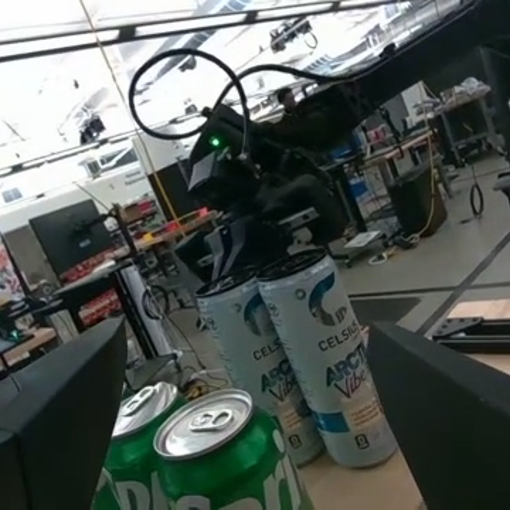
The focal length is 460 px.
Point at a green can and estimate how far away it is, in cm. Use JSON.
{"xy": [225, 466], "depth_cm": 20.3}
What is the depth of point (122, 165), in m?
5.122
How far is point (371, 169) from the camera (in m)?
4.662
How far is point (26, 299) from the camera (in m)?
3.158
